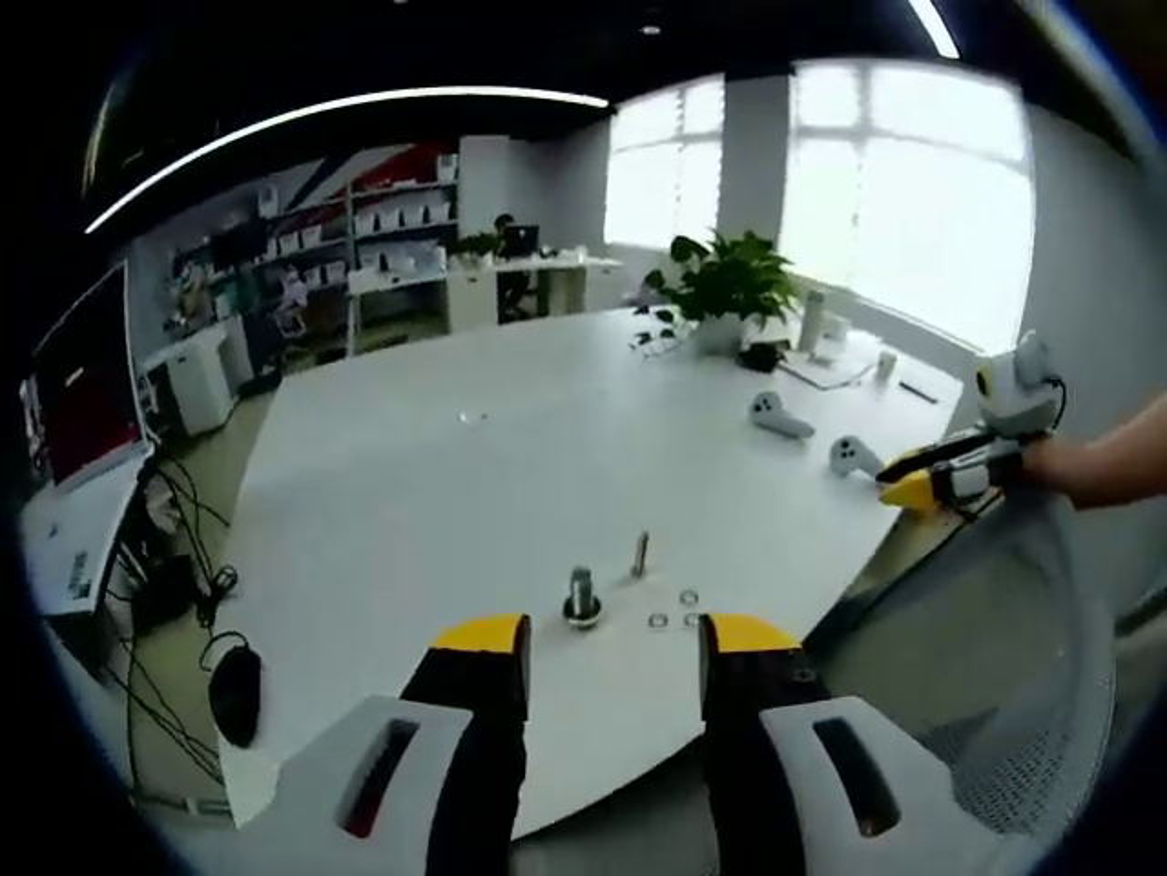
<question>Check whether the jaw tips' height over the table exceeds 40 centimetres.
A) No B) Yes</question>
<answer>A)</answer>
